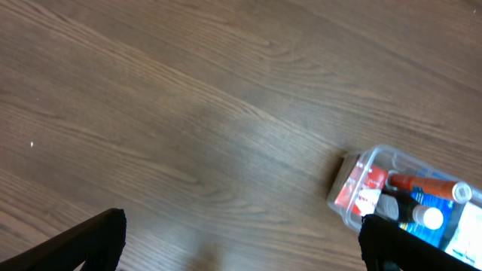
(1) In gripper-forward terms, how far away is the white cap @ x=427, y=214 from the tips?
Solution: Roughly 18.9 cm.
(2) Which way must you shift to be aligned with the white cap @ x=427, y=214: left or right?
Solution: Right.
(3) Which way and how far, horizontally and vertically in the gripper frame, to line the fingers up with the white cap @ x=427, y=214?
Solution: 26.2 cm to the right, 17.8 cm down.
